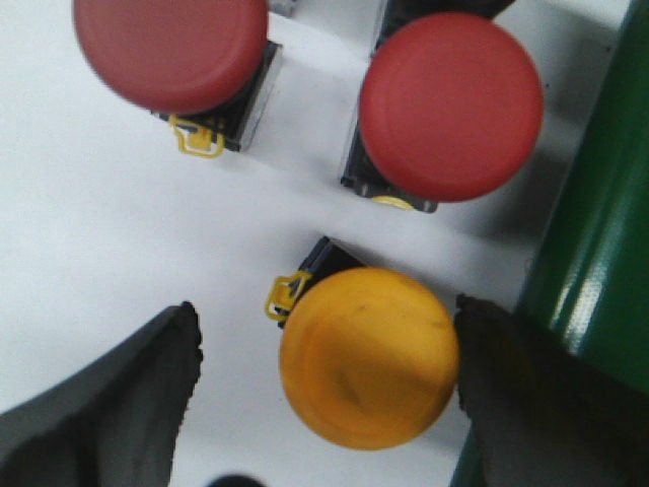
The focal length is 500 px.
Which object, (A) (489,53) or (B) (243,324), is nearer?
(A) (489,53)

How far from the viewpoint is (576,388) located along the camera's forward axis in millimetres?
78

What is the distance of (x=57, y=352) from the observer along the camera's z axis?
17.4cm

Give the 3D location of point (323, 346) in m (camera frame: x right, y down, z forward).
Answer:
(0.000, 0.026, 0.102)

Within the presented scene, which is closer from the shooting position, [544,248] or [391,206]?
[544,248]

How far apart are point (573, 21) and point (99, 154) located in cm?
17.3

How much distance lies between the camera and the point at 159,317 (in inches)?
4.41

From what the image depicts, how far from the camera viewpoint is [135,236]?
17.4 cm

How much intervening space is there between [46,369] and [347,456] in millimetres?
110

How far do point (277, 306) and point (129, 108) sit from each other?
0.089 m

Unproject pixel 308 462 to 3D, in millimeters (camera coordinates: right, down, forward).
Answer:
(-6, 87, 180)

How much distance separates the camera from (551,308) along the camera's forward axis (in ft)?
0.376

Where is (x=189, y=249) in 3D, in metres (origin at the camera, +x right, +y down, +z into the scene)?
(-0.048, 0.010, 0.175)

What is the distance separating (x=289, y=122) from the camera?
176 millimetres

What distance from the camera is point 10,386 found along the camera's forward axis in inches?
6.83

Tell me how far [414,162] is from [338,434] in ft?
0.192

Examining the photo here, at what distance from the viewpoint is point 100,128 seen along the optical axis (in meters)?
0.172

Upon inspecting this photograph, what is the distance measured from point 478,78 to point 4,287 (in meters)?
0.166

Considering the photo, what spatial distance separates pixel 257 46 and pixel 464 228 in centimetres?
10.9

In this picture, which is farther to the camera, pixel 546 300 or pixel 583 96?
pixel 583 96

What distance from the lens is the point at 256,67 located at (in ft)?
0.343
